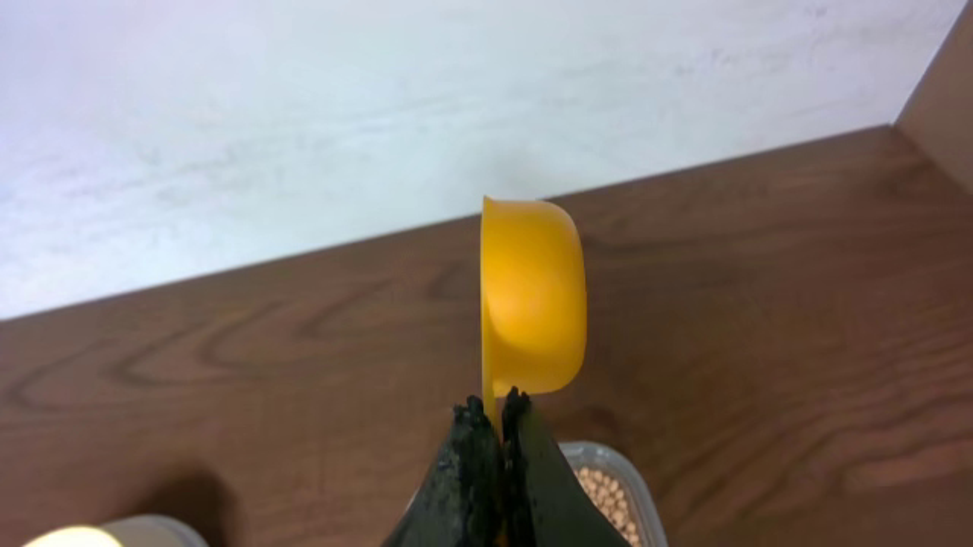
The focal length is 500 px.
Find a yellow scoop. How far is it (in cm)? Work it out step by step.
Location: (532, 263)
Endpoints: (482, 313), (586, 313)
Apparent size = 586 - 482 = 104 px
Actual size ≈ 2.3 cm
Depth = focal length * actual size / apparent size = 500 * 2.3 / 104 = 11.1 cm
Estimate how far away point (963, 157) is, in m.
0.507
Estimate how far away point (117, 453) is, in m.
0.445
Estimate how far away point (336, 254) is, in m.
0.557
